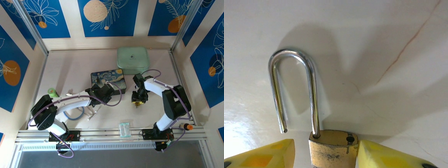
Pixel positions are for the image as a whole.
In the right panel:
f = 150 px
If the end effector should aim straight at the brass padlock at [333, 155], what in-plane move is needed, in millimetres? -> right by 4mm, then down by 2mm
